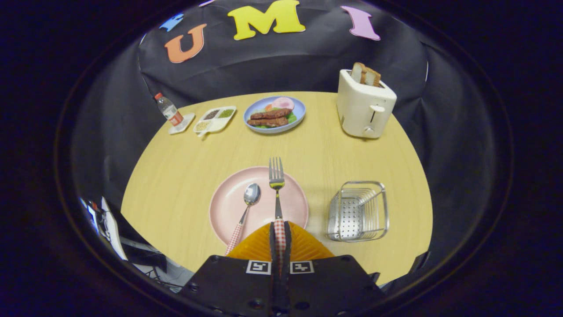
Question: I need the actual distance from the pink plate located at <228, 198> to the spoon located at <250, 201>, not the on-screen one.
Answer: My estimate is 5.2cm.

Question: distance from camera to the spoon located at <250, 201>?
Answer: Estimated at 26.9cm.

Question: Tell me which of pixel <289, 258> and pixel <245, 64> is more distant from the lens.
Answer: It would be pixel <245, 64>.

